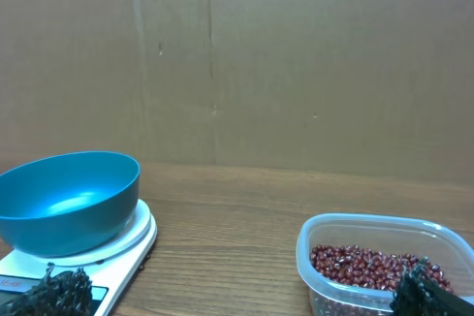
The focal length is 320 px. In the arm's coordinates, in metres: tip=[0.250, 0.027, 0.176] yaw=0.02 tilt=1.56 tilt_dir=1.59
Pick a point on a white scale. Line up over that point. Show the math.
White scale: pixel (110, 263)
Spot straight below the gripper: below the image
Offset right in the image ≈ -0.148 m
Offset up in the image ≈ 0.200 m
Image right, in the arm's axes = (cos(yaw), sin(yaw)) = (cos(0.02), sin(0.02)) = (1.000, 0.020)
Image up, in the arm's axes = (-sin(yaw), cos(yaw)) = (-0.020, 1.000)
Move = offset right · image right + offset up · image up = -0.148 · (1.000, 0.020) + 0.200 · (-0.020, 1.000) = (-0.152, 0.197) m
Target = tip + move = (0.250, 0.027) + (-0.152, 0.197) = (0.098, 0.224) m
Length of the move = √((-0.152)² + 0.197²) = 0.249 m
Lined up before the move (within 0.02 m)? 0.249 ≥ 0.02, so no
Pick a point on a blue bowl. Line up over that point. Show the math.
Blue bowl: pixel (56, 205)
Spot straight below the gripper: below the image
Offset right in the image ≈ -0.248 m
Offset up in the image ≈ 0.285 m
Image right, in the arm's axes = (cos(yaw), sin(yaw)) = (cos(0.02), sin(0.02)) = (1.000, 0.020)
Image up, in the arm's axes = (-sin(yaw), cos(yaw)) = (-0.020, 1.000)
Move = offset right · image right + offset up · image up = -0.248 · (1.000, 0.020) + 0.285 · (-0.020, 1.000) = (-0.254, 0.280) m
Target = tip + move = (0.250, 0.027) + (-0.254, 0.280) = (-0.004, 0.307) m
Length of the move = √((-0.254)² + 0.280²) = 0.378 m
Lined up before the move (within 0.02 m)? 0.378 ≥ 0.02, so no
